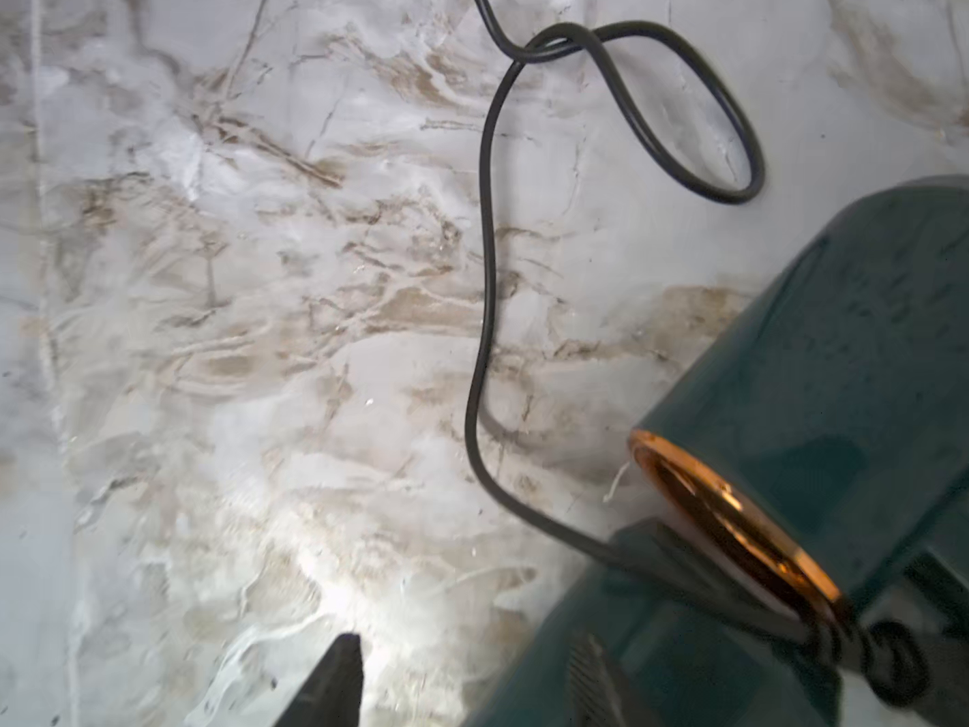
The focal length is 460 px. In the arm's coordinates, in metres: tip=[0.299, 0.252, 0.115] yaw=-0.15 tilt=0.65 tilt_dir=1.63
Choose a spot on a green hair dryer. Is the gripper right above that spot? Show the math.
Green hair dryer: at (885, 357)
Where the gripper would land: (506, 569)
Gap right in the image ≈ 0.101 m
Gap up in the image ≈ 0.063 m
Image right, in the arm's axes = (cos(yaw), sin(yaw)) = (cos(-0.15), sin(-0.15)) = (0.989, -0.149)
Image up, in the arm's axes = (-sin(yaw), cos(yaw)) = (0.149, 0.989)
Move = gap right × image right + gap up × image up = 0.101 × (0.989, -0.149) + 0.063 × (0.149, 0.989) = (0.109, 0.047) m
New position = tip + move = (0.299, 0.252) + (0.109, 0.047) = (0.408, 0.299) m
Length of the move = √(0.109² + 0.047²) = 0.119 m
Lined up (within 0.02 m)? 0.119 ≥ 0.02, so no
